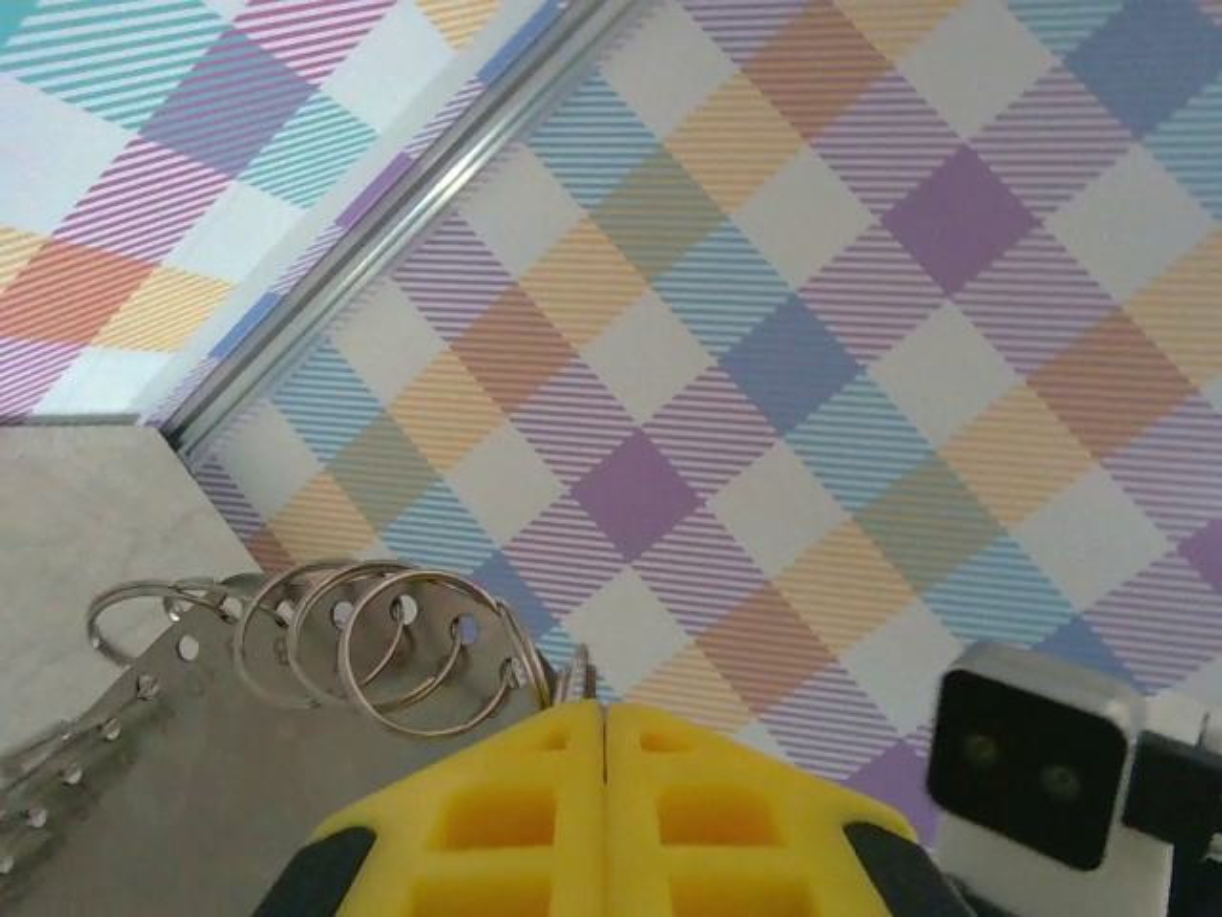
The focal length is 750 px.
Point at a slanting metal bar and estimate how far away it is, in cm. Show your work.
Location: (562, 56)
Endpoints: (384, 195), (423, 234)
Size in pixels = sqrt((423 - 384)^2 + (234 - 195)^2) = 55 px
Actual size: about 4.7 cm
Depth = focal length * actual size / size in pixels = 750 * 4.7 / 55 = 64.1 cm
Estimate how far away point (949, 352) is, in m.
0.61
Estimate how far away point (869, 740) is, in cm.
64.5
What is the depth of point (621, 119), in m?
0.66
